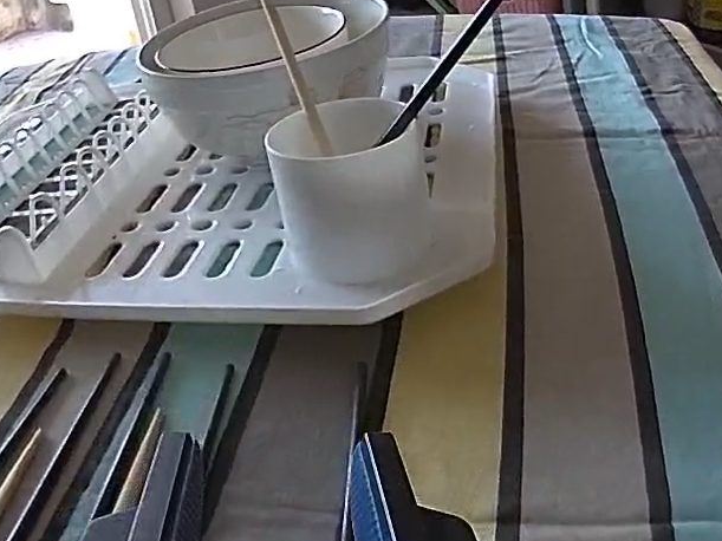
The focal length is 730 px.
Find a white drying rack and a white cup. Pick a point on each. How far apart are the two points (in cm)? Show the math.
White drying rack: pixel (82, 203), depth ≈ 40.6 cm
White cup: pixel (357, 209), depth ≈ 29.5 cm
Offset in the image plane ≈ 14.4 cm
Depth offset = 40.6 - 29.5 = 11.1 cm
Distance = sqrt(offset in the image plane^2 + depth offset^2) = sqrt(14.4^2 + 11.1^2) = 18.2 cm
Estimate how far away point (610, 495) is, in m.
0.215
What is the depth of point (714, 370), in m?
0.246
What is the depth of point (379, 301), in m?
0.294
